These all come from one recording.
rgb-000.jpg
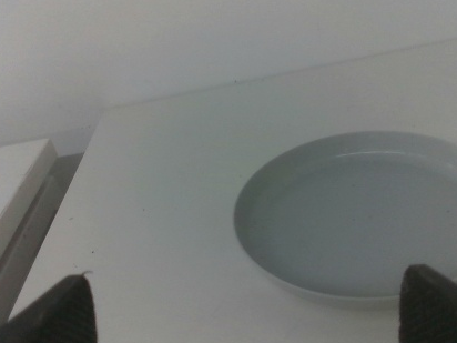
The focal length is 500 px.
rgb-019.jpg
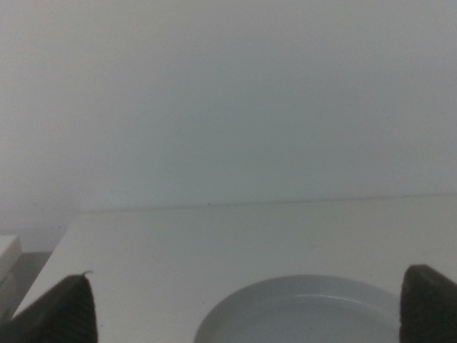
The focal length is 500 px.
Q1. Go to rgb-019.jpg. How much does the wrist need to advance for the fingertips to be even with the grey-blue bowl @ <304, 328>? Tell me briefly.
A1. Roughly 10 inches ahead of the tips.

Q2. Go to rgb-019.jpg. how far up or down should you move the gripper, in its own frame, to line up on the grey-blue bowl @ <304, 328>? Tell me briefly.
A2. Move 8 inches down.

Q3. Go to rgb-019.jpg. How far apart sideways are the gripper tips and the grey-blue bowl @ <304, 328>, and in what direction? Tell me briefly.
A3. Around 2 inches to the right.

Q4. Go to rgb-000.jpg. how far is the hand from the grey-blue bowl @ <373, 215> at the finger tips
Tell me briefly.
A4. It's 10 inches.

